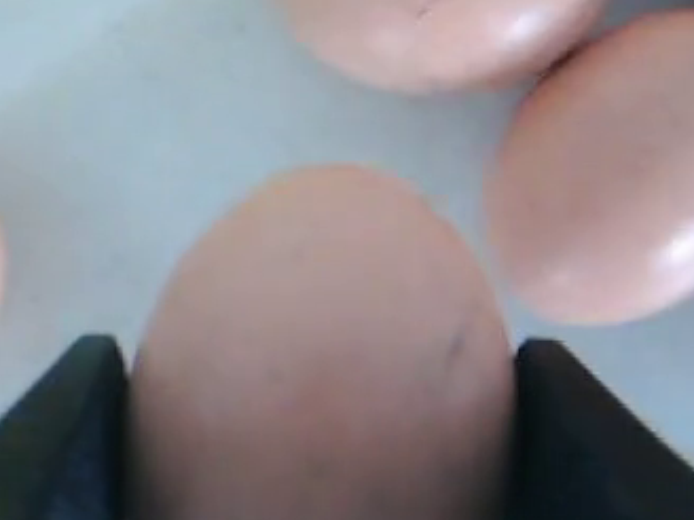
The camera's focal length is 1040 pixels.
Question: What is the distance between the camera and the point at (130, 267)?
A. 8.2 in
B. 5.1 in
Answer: A. 8.2 in

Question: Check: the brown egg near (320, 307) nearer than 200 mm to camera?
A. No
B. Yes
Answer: B. Yes

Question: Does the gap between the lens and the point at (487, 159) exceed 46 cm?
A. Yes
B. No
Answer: B. No

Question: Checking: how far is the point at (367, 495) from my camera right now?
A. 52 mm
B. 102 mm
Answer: B. 102 mm

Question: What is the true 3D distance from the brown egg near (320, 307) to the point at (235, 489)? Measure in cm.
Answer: 1.9 cm

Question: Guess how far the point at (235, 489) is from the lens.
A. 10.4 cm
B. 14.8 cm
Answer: A. 10.4 cm

